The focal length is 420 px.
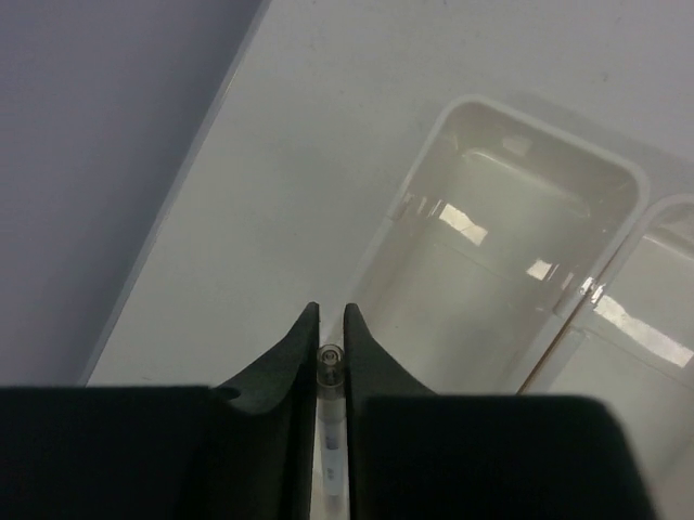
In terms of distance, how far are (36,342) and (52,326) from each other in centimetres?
1.8

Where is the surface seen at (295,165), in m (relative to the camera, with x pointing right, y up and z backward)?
(-0.041, 0.068, -0.295)

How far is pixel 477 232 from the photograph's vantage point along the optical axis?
25.2 centimetres

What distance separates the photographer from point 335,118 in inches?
11.19

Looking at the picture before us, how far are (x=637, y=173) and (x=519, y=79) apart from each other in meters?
0.098

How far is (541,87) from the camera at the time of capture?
24.1cm

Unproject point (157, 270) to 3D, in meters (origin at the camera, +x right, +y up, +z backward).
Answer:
(-0.158, -0.006, -0.338)

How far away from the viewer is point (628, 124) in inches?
8.90

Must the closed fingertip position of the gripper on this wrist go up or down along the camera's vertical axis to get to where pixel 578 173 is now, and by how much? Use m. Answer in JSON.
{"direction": "up", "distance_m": 0.069}

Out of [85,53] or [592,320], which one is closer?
[592,320]

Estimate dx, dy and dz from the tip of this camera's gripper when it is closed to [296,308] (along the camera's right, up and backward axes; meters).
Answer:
(-0.032, -0.007, -0.148)

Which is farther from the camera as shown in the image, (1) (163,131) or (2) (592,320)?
(1) (163,131)

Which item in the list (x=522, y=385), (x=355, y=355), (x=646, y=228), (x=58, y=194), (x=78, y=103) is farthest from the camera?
(x=58, y=194)

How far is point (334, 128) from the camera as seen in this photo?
0.285m

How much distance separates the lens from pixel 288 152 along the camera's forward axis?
0.296 meters

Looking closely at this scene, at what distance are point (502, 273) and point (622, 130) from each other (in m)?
0.100

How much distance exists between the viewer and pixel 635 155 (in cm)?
22.5

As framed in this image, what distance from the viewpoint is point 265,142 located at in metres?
0.303

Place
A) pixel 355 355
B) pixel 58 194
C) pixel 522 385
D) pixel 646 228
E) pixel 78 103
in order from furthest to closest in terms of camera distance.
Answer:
pixel 58 194 → pixel 78 103 → pixel 522 385 → pixel 646 228 → pixel 355 355

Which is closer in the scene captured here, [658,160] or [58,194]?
[658,160]

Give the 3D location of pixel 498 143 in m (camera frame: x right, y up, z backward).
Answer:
(0.077, 0.064, -0.225)

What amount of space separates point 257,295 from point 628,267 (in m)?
0.233

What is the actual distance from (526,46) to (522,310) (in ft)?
0.504

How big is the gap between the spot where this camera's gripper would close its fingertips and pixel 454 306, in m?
0.129

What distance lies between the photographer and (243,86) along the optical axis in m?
0.308

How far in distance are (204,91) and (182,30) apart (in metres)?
0.044

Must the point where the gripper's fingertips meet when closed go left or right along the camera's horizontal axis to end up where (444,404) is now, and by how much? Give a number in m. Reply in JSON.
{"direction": "right", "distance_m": 0.016}
